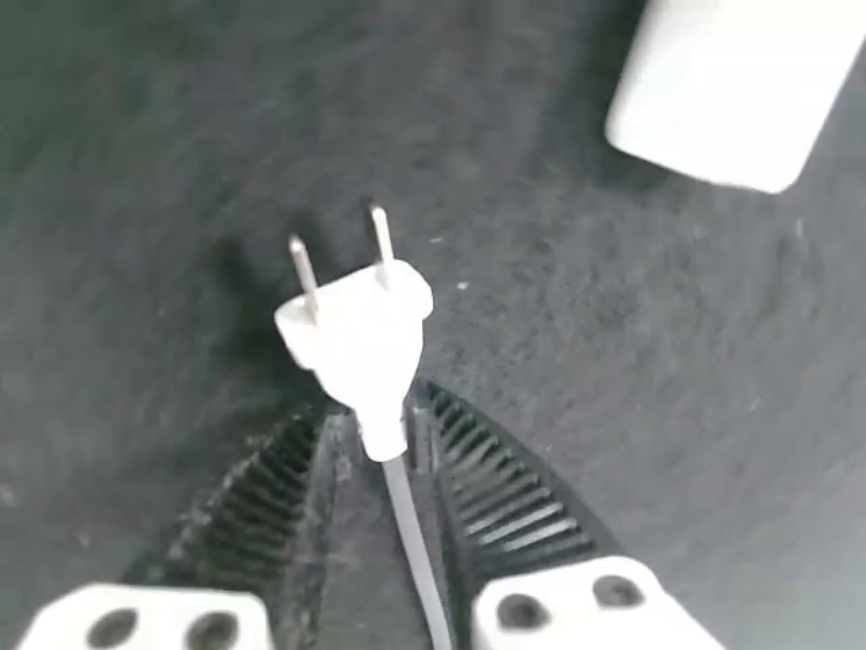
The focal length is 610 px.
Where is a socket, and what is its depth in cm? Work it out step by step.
Location: (725, 81)
Endpoints: (635, 38), (831, 108)
Apparent size = √((831 − 635)² + (108 − 38)²) = 208 px
Actual size ≈ 3.7 cm
Depth = focal length × actual size ÷ apparent size = 610 × 3.7 ÷ 208 = 10.9 cm
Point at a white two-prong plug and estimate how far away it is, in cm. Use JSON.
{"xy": [360, 325], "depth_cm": 10.2}
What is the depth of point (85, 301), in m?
0.09
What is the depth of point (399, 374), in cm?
10.9
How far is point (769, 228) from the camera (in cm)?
15.2
